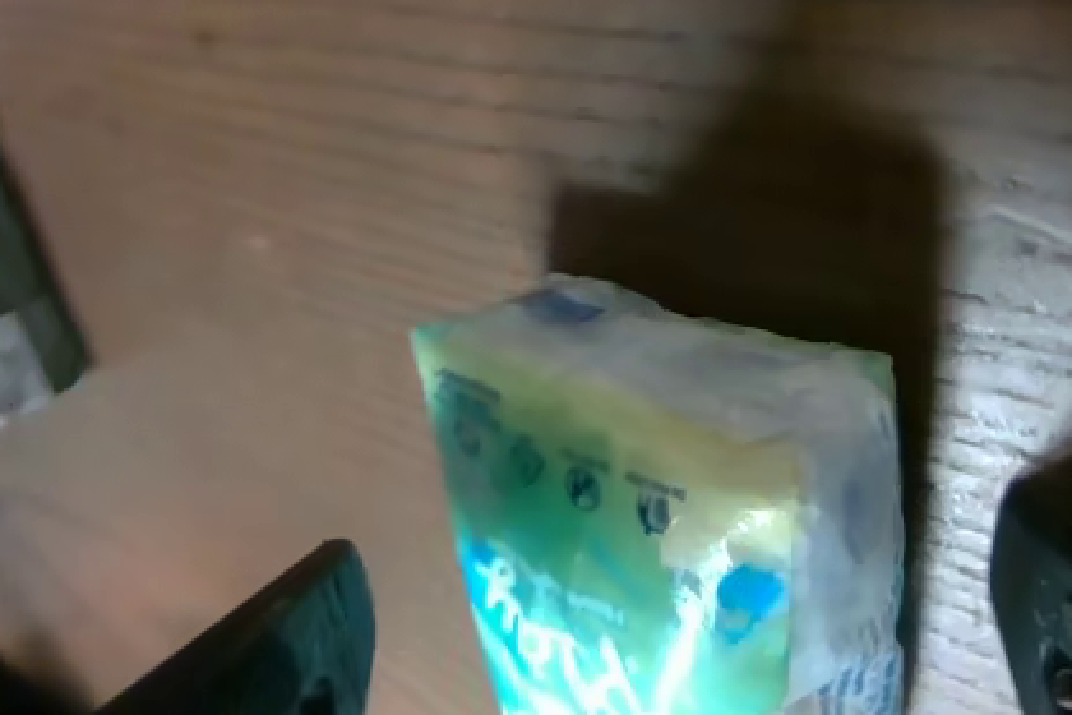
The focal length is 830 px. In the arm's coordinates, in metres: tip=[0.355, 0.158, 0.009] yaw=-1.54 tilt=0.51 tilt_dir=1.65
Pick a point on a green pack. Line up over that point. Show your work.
Green pack: at (667, 522)
Spot straight below the gripper: (657, 592)
Offset right in the image ~ 0.006 m
Offset up in the image ~ 0.019 m
Image right, in the arm's axes = (cos(yaw), sin(yaw)) = (cos(-1.54), sin(-1.54)) = (0.031, -1.000)
Image up, in the arm's axes = (-sin(yaw), cos(yaw)) = (1.000, 0.031)
Move = offset right * image right + offset up * image up = 0.006 * (0.031, -1.000) + 0.019 * (1.000, 0.031) = (0.019, -0.005) m
Target = tip + move = (0.355, 0.158) + (0.019, -0.005) = (0.374, 0.153) m
Distance to move = sqrt(0.019**2 + (-0.005)**2) = 0.01965 m
Lined up already (within 0.02 m)? 0.01965 < 0.02, so yes
